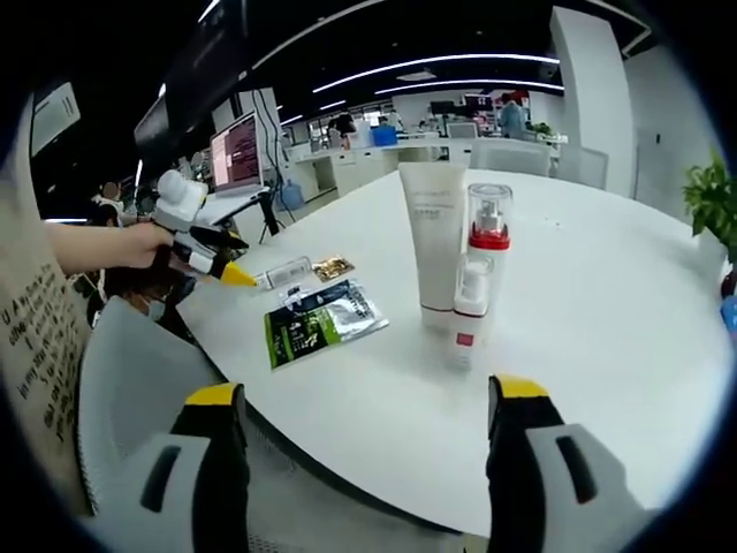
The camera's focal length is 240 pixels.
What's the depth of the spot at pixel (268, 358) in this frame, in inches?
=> The depth is 11.0in.
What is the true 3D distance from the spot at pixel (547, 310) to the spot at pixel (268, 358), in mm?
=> They're about 370mm apart.
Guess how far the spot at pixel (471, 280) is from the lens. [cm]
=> About 16.7cm.
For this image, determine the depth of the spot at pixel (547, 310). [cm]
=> It's 25.1cm away.
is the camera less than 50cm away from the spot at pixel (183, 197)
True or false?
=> true
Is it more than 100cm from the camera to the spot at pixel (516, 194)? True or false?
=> false
